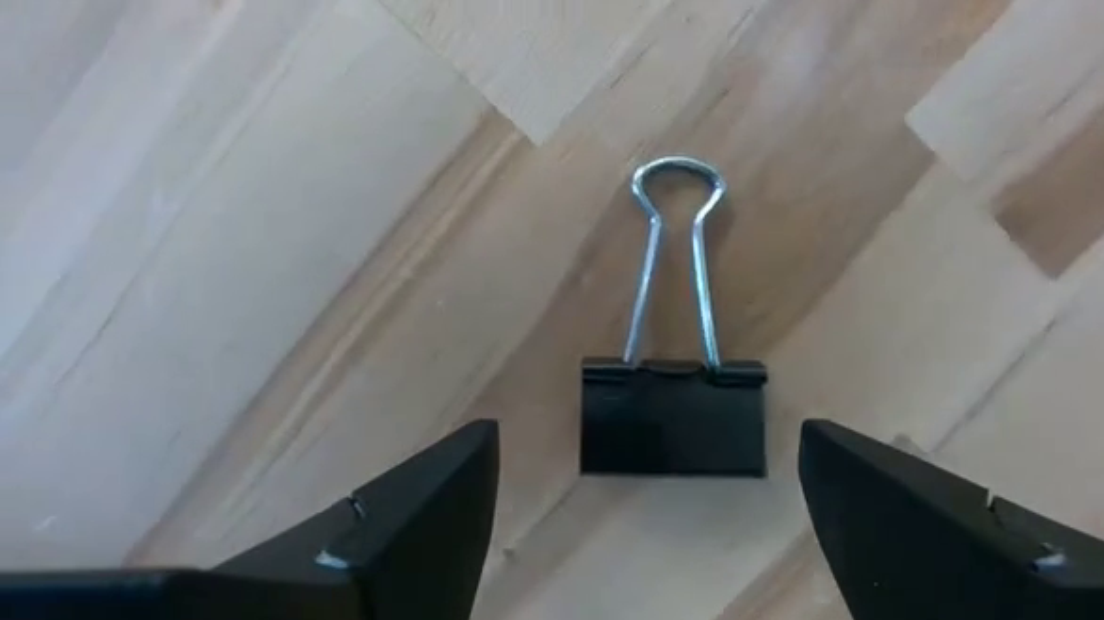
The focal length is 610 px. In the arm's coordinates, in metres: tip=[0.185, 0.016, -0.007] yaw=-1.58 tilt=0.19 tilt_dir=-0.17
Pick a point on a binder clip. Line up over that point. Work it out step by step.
Binder clip: pixel (671, 411)
Spot straight below the gripper: (659, 439)
Gap right in the picture ≈ 0.002 m
Gap up in the picture ≈ 0.005 m
Picture right, in the arm's axes = (cos(yaw), sin(yaw)) = (cos(-1.58), sin(-1.58)) = (-0.009, -1.000)
Picture up, in the arm's axes = (-sin(yaw), cos(yaw)) = (1.000, -0.009)
Move = gap right × picture right + gap up × picture up = 0.002 × (-0.009, -1.000) + 0.005 × (1.000, -0.009) = (0.005, -0.002) m
Goal = tip + move = (0.185, 0.016) + (0.005, -0.002) = (0.190, 0.014) m
Distance to move = √(0.005² + (-0.002)²) = 0.005 m
Lined up before the move (within 0.02 m)? 0.005 < 0.02, so yes
